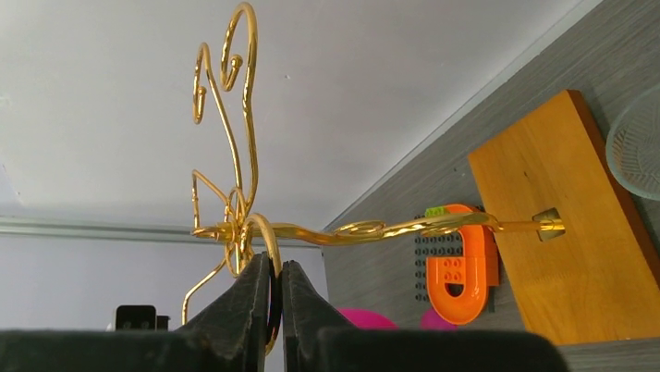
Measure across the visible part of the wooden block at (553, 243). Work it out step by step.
Real size ≈ 12.2 cm
Opposite edges: (505, 266), (633, 205)
Apparent size = √((633 - 505)² + (266 - 205)²) = 142 px
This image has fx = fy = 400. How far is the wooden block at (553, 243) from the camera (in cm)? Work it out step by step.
Depth = focal length × real size / apparent size = 400 × 12.2 / 142 = 34.4 cm
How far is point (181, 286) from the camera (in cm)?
82.7
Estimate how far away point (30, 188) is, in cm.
65.1
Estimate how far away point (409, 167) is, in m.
0.62
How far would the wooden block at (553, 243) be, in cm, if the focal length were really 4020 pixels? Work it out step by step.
Depth = focal length × real size / apparent size = 4020 × 12.2 / 142 = 345.4 cm
